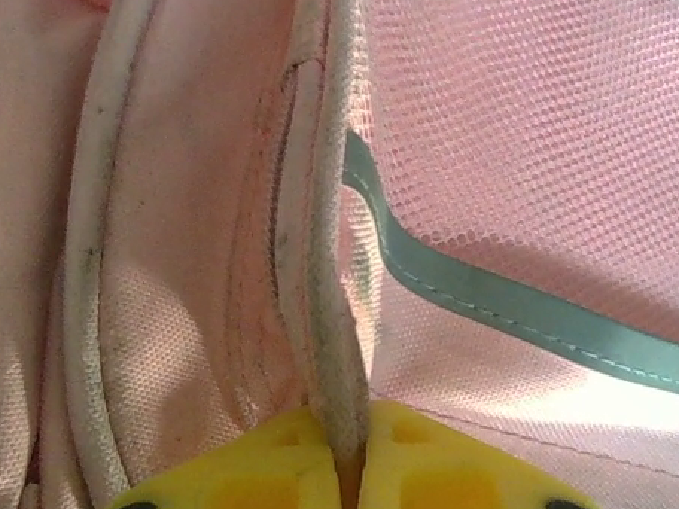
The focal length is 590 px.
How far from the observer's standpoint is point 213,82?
0.350 feet

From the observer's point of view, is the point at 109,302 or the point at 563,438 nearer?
the point at 109,302

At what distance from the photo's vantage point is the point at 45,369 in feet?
0.334

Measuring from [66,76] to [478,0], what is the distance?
0.083 metres

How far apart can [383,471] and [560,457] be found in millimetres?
91

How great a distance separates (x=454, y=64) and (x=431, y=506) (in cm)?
8.5

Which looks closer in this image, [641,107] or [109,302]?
[109,302]

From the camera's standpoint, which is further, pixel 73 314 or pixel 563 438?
pixel 563 438

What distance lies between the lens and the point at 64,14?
0.345ft

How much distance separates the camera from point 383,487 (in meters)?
0.069

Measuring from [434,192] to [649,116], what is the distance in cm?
5.9

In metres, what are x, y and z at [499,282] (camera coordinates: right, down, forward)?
(0.034, 0.006, 0.127)

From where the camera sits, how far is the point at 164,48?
0.101m

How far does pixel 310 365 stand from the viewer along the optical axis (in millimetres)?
87

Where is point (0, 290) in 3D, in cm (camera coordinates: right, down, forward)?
(-5.8, 0.6, 9.9)

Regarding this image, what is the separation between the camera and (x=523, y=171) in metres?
0.126

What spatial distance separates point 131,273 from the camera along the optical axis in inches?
4.05

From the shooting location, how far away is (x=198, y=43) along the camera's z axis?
0.104m

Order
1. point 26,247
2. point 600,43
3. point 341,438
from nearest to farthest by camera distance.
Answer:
point 341,438
point 26,247
point 600,43

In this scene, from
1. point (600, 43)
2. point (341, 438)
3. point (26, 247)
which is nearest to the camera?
point (341, 438)

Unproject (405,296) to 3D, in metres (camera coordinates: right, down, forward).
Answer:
(0.013, 0.008, 0.120)

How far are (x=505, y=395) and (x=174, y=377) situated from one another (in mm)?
73

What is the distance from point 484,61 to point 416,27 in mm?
17
